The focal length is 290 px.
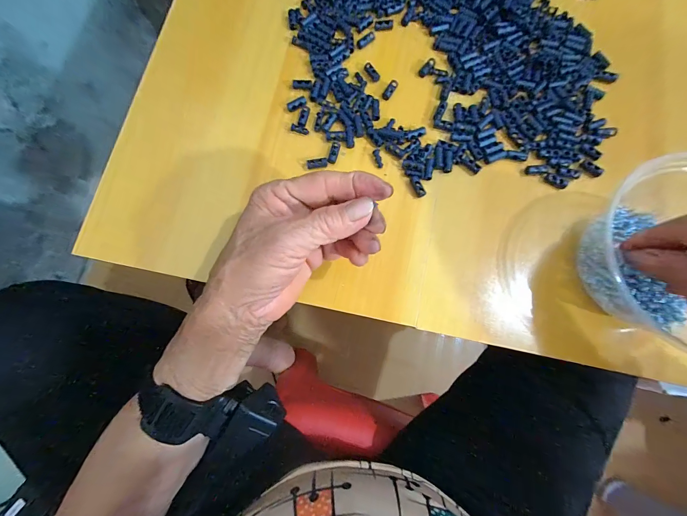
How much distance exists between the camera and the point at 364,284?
248 millimetres

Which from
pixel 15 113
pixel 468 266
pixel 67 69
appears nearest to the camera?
pixel 468 266

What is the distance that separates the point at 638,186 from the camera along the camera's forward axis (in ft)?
0.91

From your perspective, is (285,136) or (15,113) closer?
(285,136)

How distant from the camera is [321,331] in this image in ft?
2.33

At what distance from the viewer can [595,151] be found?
262mm

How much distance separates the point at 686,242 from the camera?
0.19m

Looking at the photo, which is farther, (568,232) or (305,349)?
(305,349)

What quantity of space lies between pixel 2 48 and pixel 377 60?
67.5 cm

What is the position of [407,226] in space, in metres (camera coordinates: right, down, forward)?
(0.056, -0.027, 0.255)

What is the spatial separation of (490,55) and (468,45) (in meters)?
0.02

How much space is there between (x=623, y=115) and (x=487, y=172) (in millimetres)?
145

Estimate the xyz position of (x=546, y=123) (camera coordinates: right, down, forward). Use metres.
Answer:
(0.184, -0.122, 0.267)

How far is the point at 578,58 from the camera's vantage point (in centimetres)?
28.1

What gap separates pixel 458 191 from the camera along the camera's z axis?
261 millimetres

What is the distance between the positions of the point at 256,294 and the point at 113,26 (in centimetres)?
85.3

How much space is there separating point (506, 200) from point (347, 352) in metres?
0.54

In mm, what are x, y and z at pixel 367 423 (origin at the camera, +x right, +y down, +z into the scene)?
(36, 241, 430)

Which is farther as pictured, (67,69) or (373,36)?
(67,69)

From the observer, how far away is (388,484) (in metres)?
0.26

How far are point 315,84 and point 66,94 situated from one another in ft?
2.21

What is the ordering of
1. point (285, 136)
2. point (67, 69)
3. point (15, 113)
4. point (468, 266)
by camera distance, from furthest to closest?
1. point (67, 69)
2. point (15, 113)
3. point (285, 136)
4. point (468, 266)

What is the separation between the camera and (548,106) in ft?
0.89
